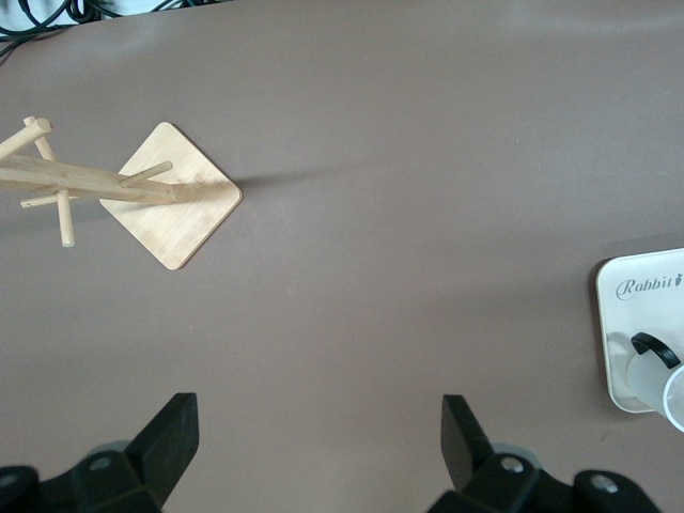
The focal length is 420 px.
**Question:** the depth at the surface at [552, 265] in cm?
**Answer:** Approx. 57.6 centimetres

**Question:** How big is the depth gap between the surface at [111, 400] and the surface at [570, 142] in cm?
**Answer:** Approx. 8.6 centimetres

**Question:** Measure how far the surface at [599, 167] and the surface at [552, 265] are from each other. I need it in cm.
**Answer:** Approx. 14.7 centimetres

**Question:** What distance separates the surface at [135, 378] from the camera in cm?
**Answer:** Approx. 64.1 centimetres

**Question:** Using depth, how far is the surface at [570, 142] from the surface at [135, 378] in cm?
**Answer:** Approx. 72.6 centimetres

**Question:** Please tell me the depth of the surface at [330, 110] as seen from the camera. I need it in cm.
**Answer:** Approx. 58.4 centimetres

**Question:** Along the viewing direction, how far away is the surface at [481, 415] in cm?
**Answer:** Approx. 60.0 centimetres

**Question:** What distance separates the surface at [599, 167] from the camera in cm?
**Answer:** Approx. 56.1 centimetres

